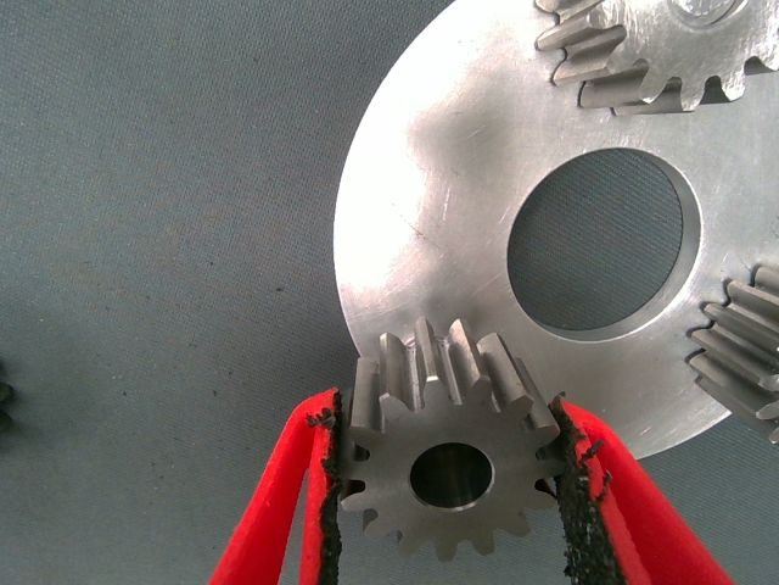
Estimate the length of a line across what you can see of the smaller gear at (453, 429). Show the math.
True size ≈ 4.6 cm
Endpoints: (448, 559), (459, 321)
Size in pixels = √((459 - 448)² + (559 - 321)²) = 238 px
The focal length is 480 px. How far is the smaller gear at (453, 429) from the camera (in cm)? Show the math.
Distance = focal length × true size / size in pixels = 480 × 4.6 / 238 = 9.3 cm
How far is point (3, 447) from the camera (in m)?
0.137
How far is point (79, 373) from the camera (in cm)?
13.1
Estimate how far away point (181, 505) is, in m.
0.147
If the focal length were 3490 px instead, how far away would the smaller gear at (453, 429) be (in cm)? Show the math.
Distance = focal length × true size / size in pixels = 3490 × 4.6 / 238 = 67.5 cm
